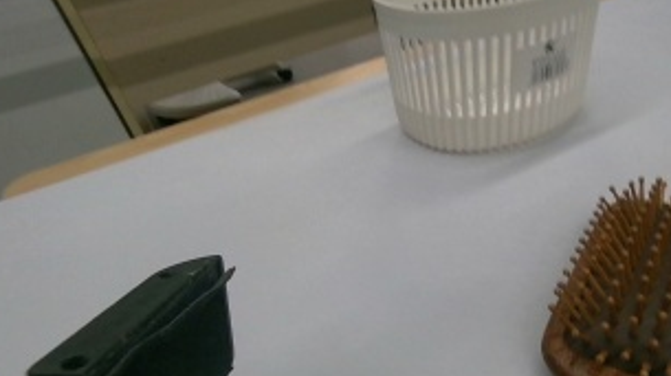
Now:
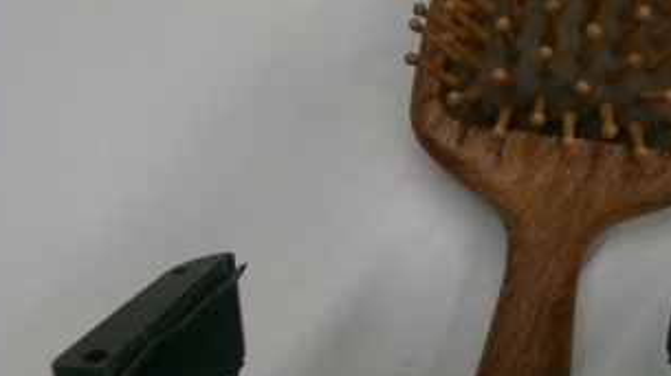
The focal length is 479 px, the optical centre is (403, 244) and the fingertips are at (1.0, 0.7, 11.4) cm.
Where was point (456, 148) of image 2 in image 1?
[568, 367]
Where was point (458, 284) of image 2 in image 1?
out of view
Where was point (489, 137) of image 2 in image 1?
[591, 366]
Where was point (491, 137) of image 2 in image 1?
[593, 366]
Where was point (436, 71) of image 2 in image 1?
[565, 319]
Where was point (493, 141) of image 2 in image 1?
[594, 369]
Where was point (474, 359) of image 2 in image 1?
out of view
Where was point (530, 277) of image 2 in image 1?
out of view
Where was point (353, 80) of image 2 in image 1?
[506, 316]
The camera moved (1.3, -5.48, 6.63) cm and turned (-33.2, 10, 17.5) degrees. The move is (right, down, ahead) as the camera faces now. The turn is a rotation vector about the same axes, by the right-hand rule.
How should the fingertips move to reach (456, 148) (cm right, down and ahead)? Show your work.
In image 1: (568, 367)
Lens distortion: small
With the camera's turn undone = (568, 367) rotated by (33.2, -10, -17.5) degrees = (469, 41)
Parallax in y = 41 - 148 = -107 px
Pixels from centre = 41 - 244 = -203 px
Depth = (focal length * move down - pixels from centre * move ahead) / parallax = (479 * (-5.48) - (-203) * 6.63) / (-107) = (-2624.92 - (-1345.89)) / (-107) = -1279.03 / (-107) = 12.0 cm
Right of the camera = (x - centre x) * depth / focal length = (456 - 403) * 12.0 / 479 = 1.3 cm
Down from the camera = (y - centre y) * depth / focal length = (148 - 244) * 12.0 / 479 = -2.4 cm
Offset = (right, down, depth) - fingertips = (1.3, -2.4, 12.0) - (1.0, 0.7, 11.4) = (0.3, -3.1, 0.6) cm
Between the fingers? no
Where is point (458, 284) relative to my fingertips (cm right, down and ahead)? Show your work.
In image 1: out of view, so can't triangulate
Depth ~ 13.0 cm
Right of the camera = (x - centre x) * depth / focal length = (458 - 403) * 13.0 / 479 = 1.5 cm
Down from the camera = (y - centre y) * depth / focal length = (284 - 244) * 13.0 / 479 = 1.1 cm
Offset = (right, down, depth) - fingertips = (1.5, 1.1, 13.0) - (1.0, 0.7, 11.4) = (0.5, 0.4, 1.6) cm
Between the fingers? maybe
